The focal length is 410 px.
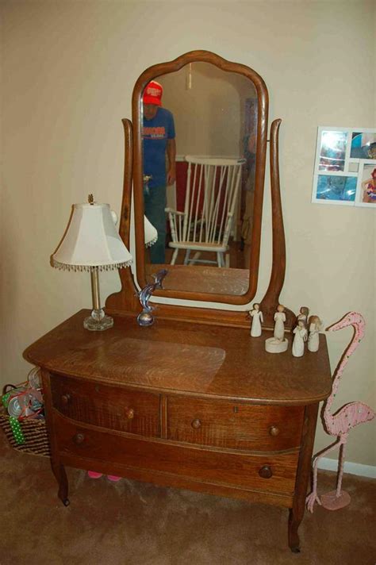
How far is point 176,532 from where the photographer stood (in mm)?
1747

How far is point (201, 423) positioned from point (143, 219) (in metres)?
0.91

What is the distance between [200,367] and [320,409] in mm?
817

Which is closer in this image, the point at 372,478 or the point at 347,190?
the point at 347,190

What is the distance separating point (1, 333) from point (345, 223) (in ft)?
6.28

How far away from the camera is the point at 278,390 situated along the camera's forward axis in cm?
139

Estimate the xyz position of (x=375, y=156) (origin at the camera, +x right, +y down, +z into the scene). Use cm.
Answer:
(75, -50, 164)

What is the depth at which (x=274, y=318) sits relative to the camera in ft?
5.49

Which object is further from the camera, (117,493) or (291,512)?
(117,493)

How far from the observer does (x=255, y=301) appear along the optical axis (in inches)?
74.4

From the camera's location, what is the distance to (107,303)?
1.97 m

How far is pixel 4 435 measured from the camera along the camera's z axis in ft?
7.54

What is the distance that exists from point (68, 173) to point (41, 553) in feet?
5.36

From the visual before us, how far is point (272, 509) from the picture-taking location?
1855 mm

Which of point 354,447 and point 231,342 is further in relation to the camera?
point 354,447

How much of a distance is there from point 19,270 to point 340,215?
5.32 feet

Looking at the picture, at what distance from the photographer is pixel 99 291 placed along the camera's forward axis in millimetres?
1912

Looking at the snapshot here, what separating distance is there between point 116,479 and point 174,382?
90 centimetres

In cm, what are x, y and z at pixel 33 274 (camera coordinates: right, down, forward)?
(-82, -4, 219)

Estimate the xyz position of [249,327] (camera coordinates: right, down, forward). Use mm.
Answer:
(270, 196, 1812)

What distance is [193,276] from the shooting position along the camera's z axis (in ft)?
6.10
